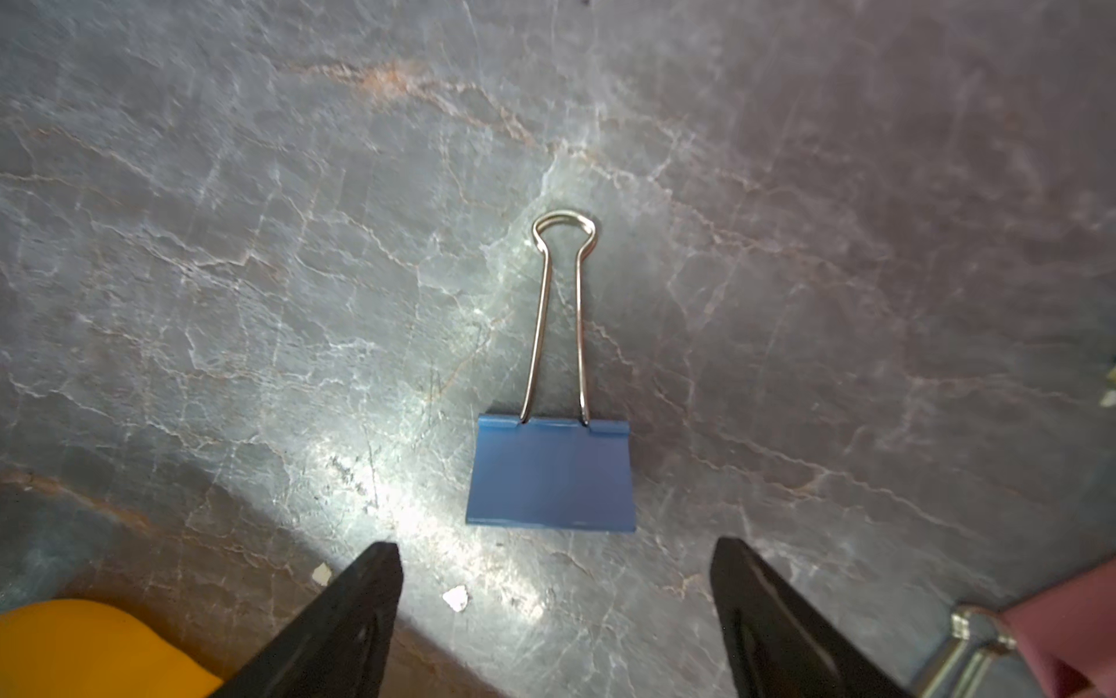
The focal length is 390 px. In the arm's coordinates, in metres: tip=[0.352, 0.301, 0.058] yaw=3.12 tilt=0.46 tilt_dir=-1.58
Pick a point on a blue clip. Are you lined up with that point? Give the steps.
Blue clip: at (552, 469)
Spot straight below the gripper: (553, 523)
Gap right in the image ≈ 0.000 m
Gap up in the image ≈ 0.013 m
Image right, in the arm's axes = (cos(yaw), sin(yaw)) = (cos(3.12), sin(3.12)) = (-1.000, 0.022)
Image up, in the arm's axes = (-sin(yaw), cos(yaw)) = (-0.022, -1.000)
Move = gap right × image right + gap up × image up = 0.000 × (-1.000, 0.022) + 0.013 × (-0.022, -1.000) = (0.000, -0.013) m
Target = tip + move = (0.352, 0.301) + (0.000, -0.013) = (0.352, 0.288) m
Length of the move = √(0.000² + (-0.013)²) = 0.013 m
Lined up (within 0.02 m)? 0.013 < 0.02, so yes
